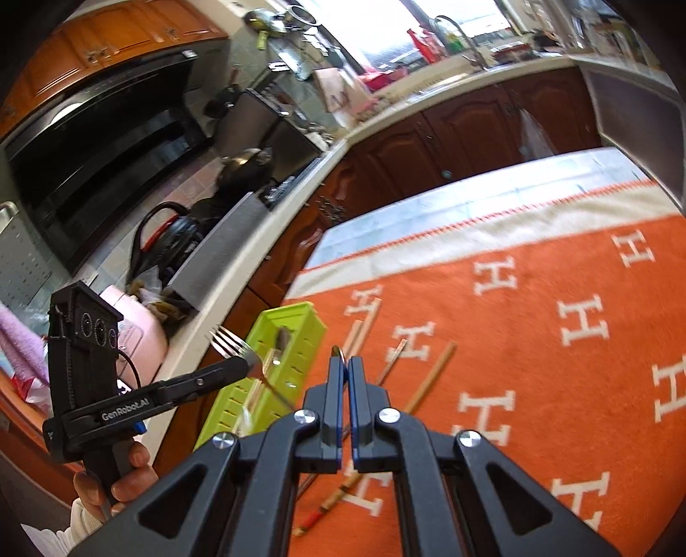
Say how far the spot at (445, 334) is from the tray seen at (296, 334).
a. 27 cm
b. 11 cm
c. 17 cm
c. 17 cm
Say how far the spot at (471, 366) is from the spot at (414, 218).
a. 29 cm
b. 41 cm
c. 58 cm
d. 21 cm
a. 29 cm
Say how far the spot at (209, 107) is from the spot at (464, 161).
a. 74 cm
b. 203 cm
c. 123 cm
c. 123 cm
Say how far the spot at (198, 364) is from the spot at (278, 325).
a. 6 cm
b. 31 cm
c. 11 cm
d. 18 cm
d. 18 cm
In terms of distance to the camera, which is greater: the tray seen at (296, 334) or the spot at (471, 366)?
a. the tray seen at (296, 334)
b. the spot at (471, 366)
a. the tray seen at (296, 334)
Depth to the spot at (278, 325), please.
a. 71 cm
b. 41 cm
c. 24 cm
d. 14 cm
b. 41 cm
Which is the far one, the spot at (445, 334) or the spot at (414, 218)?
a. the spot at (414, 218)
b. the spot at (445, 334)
a. the spot at (414, 218)
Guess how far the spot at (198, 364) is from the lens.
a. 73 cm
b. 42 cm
b. 42 cm
